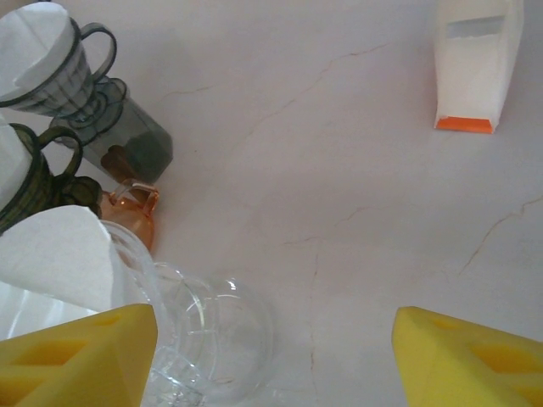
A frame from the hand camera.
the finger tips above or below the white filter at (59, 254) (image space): below
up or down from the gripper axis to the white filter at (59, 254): down
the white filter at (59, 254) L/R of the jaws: left
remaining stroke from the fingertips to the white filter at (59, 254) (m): 0.068
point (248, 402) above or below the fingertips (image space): below
